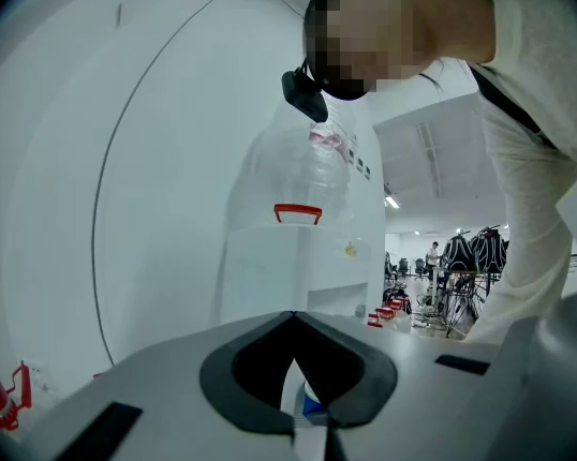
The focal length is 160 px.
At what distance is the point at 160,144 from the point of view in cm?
31.8

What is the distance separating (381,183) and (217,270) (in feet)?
4.793

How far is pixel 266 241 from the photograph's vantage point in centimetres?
29.6

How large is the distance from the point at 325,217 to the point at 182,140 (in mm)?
422

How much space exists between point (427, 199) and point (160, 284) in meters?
6.906

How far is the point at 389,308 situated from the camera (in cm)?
87.7

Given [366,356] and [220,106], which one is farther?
[220,106]

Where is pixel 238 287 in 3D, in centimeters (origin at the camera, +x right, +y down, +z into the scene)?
(-11.4, 13.1, 35.1)

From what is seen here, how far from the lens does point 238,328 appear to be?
0.248 ft

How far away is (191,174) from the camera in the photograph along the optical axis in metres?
0.372

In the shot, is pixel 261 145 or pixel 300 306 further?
pixel 261 145

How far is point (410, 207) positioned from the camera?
16.331ft

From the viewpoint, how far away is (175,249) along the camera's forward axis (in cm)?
34.4

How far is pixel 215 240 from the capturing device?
0.409m

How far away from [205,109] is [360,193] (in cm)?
95.1

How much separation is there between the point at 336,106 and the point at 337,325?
533mm

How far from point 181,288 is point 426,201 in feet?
22.426

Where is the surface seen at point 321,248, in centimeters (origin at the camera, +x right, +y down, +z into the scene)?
(5.2, 2.9, 25.4)

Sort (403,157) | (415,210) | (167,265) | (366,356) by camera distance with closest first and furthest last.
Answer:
1. (366,356)
2. (167,265)
3. (403,157)
4. (415,210)

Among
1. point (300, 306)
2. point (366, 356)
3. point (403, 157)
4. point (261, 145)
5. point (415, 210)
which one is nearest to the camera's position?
point (366, 356)

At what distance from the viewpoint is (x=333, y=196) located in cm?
37.8

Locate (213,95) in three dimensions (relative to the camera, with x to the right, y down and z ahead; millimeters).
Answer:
(-235, -415, 394)

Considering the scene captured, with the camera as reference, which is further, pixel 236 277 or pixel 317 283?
pixel 236 277
